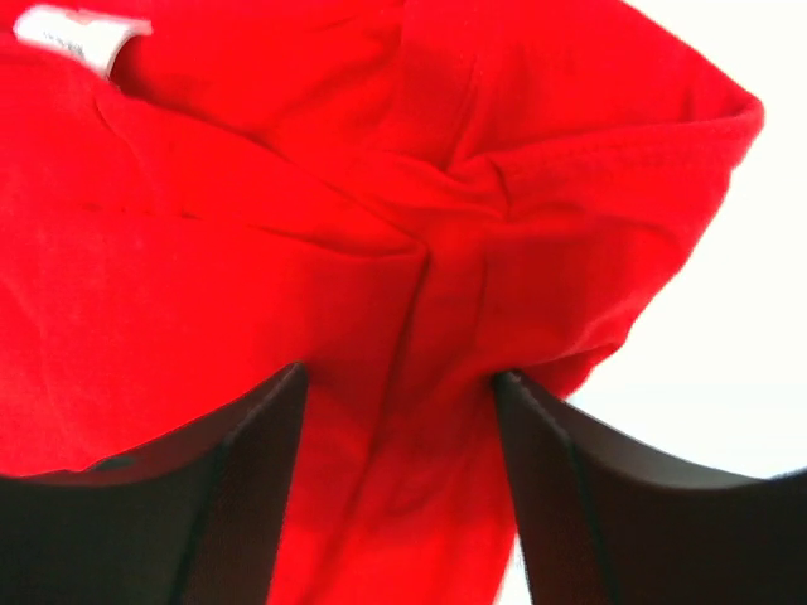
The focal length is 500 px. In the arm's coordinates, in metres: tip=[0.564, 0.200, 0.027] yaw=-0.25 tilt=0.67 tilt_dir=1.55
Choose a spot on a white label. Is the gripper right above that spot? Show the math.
White label: pixel (88, 37)
Going straight down, the gripper lands at: (399, 371)
Gap right in the picture ~ -0.093 m
Gap up in the picture ~ 0.098 m
Picture right, in the arm's axes = (cos(yaw), sin(yaw)) = (cos(-0.25), sin(-0.25)) = (0.969, -0.247)
Picture up, in the arm's axes = (-sin(yaw), cos(yaw)) = (0.247, 0.969)
Move = gap right * picture right + gap up * picture up = -0.093 * (0.969, -0.247) + 0.098 * (0.247, 0.969) = (-0.066, 0.118) m
New position = tip + move = (0.564, 0.200) + (-0.066, 0.118) = (0.498, 0.318) m
Length of the move = sqrt((-0.066)**2 + 0.118**2) = 0.135 m
Lined up (within 0.02 m)? 0.135 >= 0.02, so no
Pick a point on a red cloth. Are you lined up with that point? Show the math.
Red cloth: pixel (416, 198)
Going straight down, the gripper lands at: (399, 371)
Gap right in the picture ~ 0.006 m
Gap up in the picture ~ 0.051 m
Picture right, in the arm's axes = (cos(yaw), sin(yaw)) = (cos(-0.25), sin(-0.25)) = (0.969, -0.247)
Picture up, in the arm's axes = (-sin(yaw), cos(yaw)) = (0.247, 0.969)
Move = gap right * picture right + gap up * picture up = 0.006 * (0.969, -0.247) + 0.051 * (0.247, 0.969) = (0.018, 0.048) m
New position = tip + move = (0.564, 0.200) + (0.018, 0.048) = (0.582, 0.248) m
Length of the move = sqrt(0.018**2 + 0.048**2) = 0.051 m
Lined up (within 0.02 m)? 0.051 >= 0.02, so no
